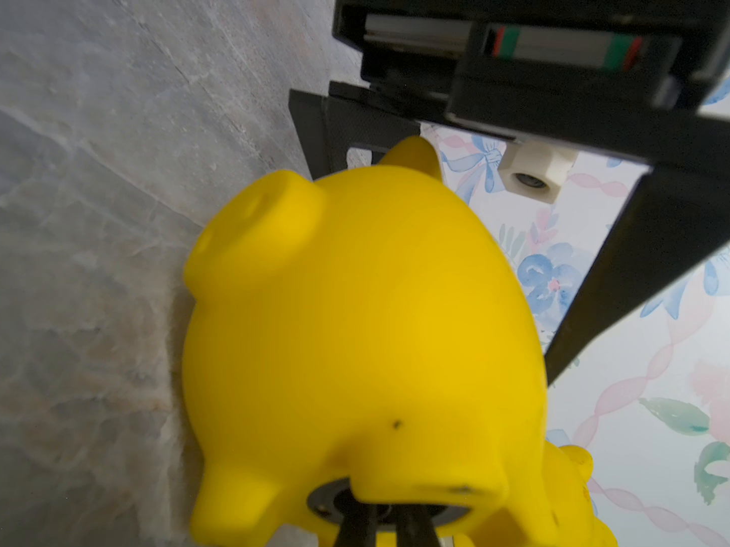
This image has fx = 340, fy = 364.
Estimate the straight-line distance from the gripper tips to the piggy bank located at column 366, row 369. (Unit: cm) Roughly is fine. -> 5 cm.
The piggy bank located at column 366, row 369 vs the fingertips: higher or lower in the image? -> Higher.
